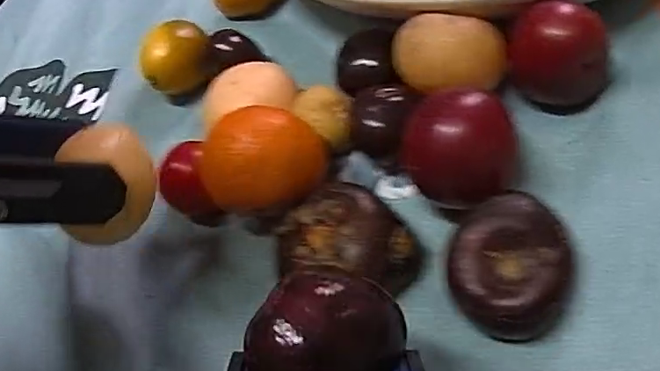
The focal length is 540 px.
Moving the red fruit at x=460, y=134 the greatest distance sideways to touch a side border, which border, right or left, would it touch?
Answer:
Left.
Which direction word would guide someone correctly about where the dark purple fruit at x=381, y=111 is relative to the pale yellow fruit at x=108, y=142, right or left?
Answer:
Right.
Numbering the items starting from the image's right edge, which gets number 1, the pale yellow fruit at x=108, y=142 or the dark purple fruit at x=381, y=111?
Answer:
The dark purple fruit.
